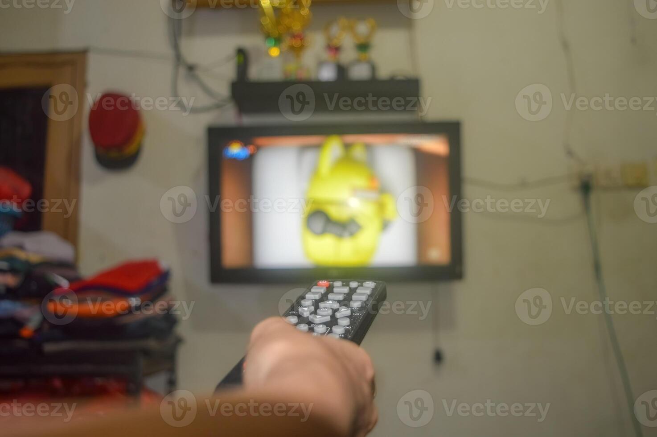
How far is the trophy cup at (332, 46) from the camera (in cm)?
137.4
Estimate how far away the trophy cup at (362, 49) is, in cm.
136.6
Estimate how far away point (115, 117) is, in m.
1.388
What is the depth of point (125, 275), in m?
1.180
